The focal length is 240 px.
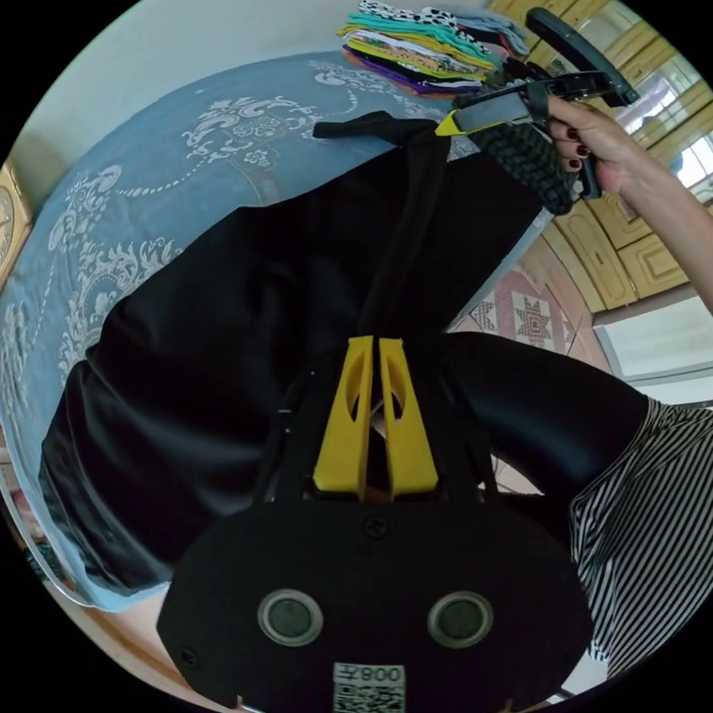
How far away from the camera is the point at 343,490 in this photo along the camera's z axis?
62mm

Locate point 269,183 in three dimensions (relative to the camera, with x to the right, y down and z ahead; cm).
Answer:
(-13.3, -25.2, 28.0)

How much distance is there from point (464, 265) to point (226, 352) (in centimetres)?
32.1

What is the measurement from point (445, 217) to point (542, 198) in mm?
324

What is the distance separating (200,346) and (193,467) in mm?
125

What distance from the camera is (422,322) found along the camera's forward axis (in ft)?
0.89

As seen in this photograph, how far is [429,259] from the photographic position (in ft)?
0.95

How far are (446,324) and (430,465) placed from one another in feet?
0.79

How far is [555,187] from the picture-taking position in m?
0.32

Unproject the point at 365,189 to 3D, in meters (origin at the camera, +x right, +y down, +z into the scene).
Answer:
(0.009, -0.244, 0.293)

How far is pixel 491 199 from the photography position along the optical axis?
13.13 inches

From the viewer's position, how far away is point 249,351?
0.753 feet

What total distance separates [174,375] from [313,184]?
311 millimetres

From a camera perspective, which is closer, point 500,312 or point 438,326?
point 438,326

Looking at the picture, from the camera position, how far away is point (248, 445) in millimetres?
213

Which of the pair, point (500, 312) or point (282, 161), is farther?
point (500, 312)

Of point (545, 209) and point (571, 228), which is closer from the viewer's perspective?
point (545, 209)

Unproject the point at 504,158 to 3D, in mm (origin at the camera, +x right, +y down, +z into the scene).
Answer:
(326, -452, 347)

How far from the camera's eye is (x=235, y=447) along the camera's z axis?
210 millimetres

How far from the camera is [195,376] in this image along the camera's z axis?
212 millimetres

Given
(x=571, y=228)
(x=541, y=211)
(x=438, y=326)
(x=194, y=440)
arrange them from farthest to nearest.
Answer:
(x=571, y=228)
(x=541, y=211)
(x=438, y=326)
(x=194, y=440)

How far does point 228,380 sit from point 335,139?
42.6 cm

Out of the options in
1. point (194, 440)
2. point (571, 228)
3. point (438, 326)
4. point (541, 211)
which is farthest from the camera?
point (571, 228)
